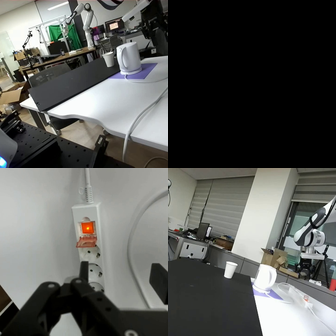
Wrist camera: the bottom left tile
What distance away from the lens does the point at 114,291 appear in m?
0.395

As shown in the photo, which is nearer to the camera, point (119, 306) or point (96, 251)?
point (96, 251)

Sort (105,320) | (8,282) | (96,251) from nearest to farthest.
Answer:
1. (105,320)
2. (96,251)
3. (8,282)

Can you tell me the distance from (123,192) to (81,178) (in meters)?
0.080

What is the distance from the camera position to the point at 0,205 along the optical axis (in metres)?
0.373

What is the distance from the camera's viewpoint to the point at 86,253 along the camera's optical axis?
1.061 ft

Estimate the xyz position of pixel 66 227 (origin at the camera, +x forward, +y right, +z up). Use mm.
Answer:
(357, -35, 51)

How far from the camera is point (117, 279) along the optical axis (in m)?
0.379

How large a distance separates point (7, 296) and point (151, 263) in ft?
2.988

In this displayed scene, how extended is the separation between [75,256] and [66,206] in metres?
0.110

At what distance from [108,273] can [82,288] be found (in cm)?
26.9

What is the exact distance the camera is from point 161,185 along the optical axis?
0.285 meters

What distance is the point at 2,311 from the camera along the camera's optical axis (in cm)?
94.5

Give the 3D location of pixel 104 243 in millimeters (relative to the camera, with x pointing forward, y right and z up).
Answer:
(343, 42, 18)

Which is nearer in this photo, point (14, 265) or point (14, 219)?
point (14, 219)

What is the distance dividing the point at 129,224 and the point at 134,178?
8.0cm

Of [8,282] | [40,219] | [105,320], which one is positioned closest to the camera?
[105,320]

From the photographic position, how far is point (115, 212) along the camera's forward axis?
321 mm

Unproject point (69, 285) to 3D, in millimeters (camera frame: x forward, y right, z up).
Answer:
(124, -10, -24)

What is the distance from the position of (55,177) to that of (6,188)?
0.109m

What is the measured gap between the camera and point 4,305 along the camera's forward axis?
3.328 ft

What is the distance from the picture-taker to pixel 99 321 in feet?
0.272

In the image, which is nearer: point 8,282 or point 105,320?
point 105,320
